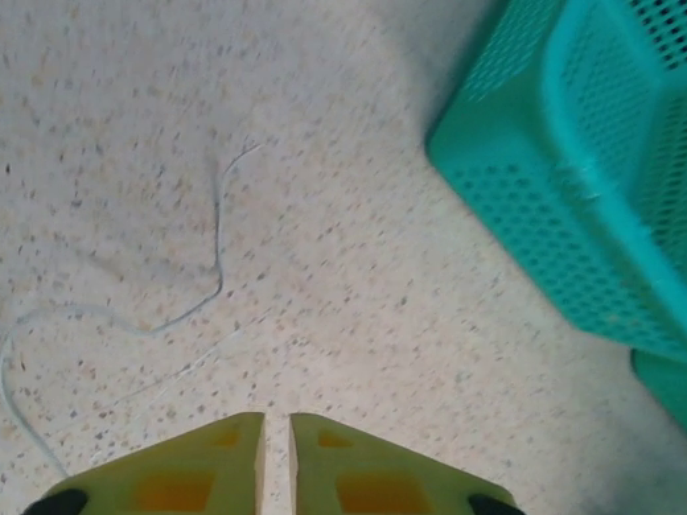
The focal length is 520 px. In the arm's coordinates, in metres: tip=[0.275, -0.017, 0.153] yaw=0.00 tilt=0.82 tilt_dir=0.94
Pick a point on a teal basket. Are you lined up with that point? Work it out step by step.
Teal basket: pixel (563, 139)
Going straight down, the gripper lands at: (97, 378)
Offset right in the picture: about 0.157 m
Offset up in the picture: about 0.098 m
Picture right, in the arm's axes = (cos(yaw), sin(yaw)) = (cos(0.00), sin(0.00)) = (1.000, 0.000)
Picture up, in the arm's axes = (-sin(yaw), cos(yaw)) = (0.000, 1.000)
Move = offset right * picture right + offset up * picture up = 0.157 * (1.000, 0.000) + 0.098 * (0.000, 1.000) = (0.157, 0.098) m
Target = tip + move = (0.275, -0.017) + (0.157, 0.098) = (0.432, 0.081) m
Length of the move = sqrt(0.157^2 + 0.098^2) = 0.185 m
Lined up (within 0.02 m)? 0.185 >= 0.02, so no
